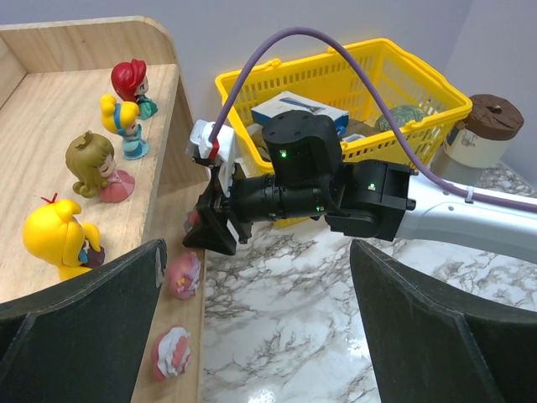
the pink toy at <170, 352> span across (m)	0.04
